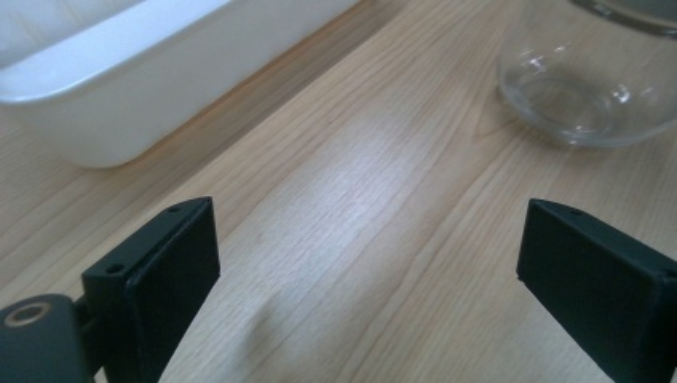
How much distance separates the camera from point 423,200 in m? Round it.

0.15

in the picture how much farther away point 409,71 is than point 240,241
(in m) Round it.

0.06

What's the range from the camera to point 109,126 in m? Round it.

0.14

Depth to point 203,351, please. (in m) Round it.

0.12

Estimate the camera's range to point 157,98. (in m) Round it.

0.14

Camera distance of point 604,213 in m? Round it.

0.15

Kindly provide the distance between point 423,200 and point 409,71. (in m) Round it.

0.09

